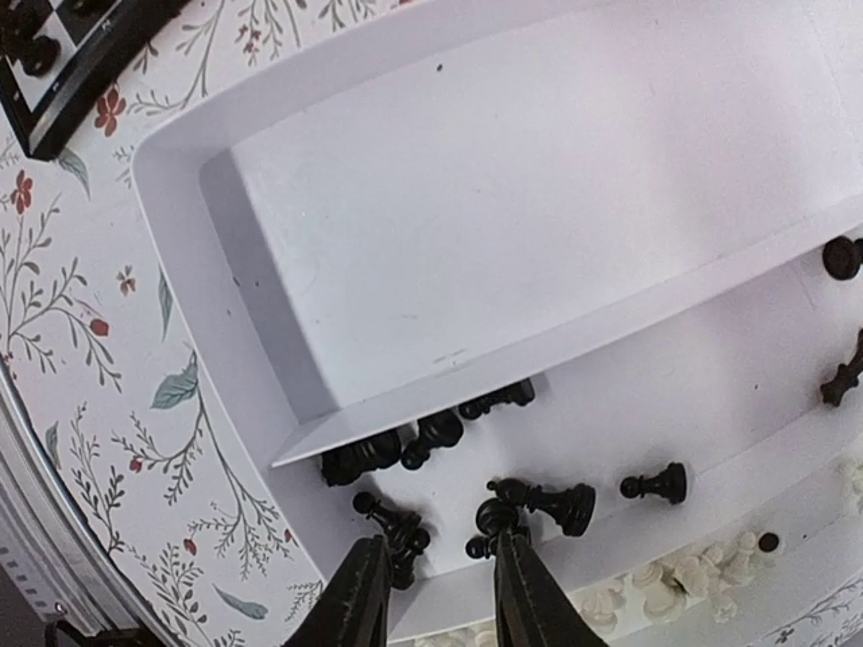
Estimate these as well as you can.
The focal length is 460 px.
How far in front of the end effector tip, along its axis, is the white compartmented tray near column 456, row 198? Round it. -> The white compartmented tray near column 456, row 198: 3 inches.
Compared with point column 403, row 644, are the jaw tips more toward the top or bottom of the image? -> The jaw tips are closer to the top edge than point column 403, row 644.
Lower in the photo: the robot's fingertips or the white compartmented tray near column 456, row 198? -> In the photo, the robot's fingertips appear lower than the white compartmented tray near column 456, row 198.
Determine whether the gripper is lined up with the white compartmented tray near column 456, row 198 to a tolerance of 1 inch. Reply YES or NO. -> NO
